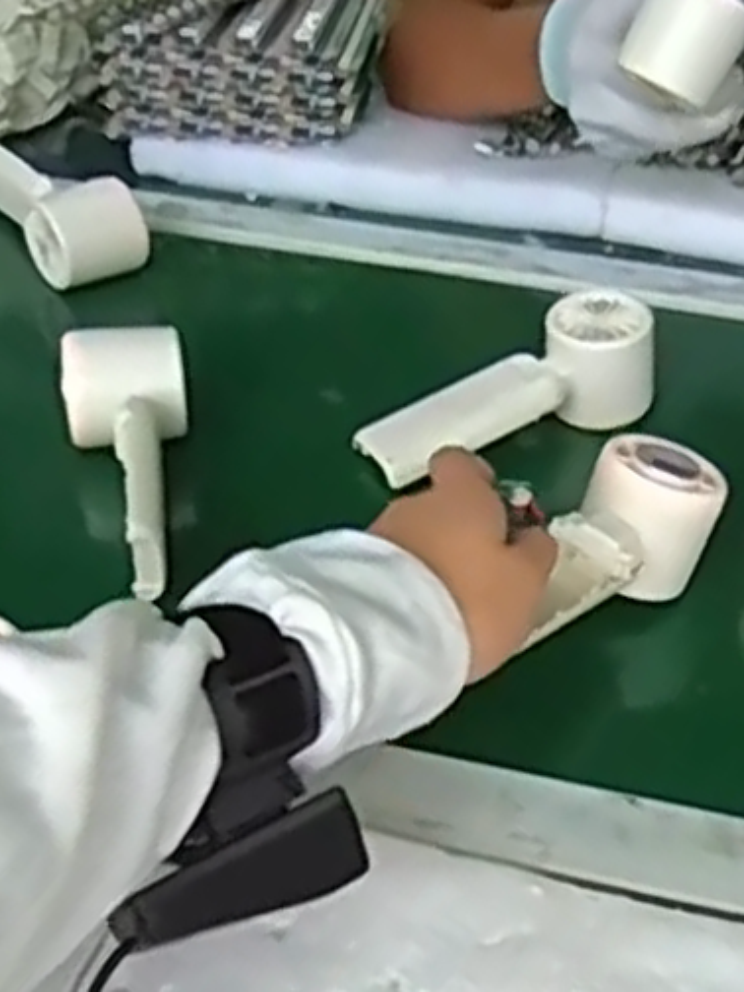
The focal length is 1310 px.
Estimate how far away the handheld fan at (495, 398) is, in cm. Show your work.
Opposite edges: (352, 440), (654, 356)
Physical span ≈ 16.0 cm
Apparent span = √((654 − 352)² + (440 − 356)²) = 313 px
Depth = focal length × physical span / apparent span = 1310 × 16.0 / 313 = 67.0 cm
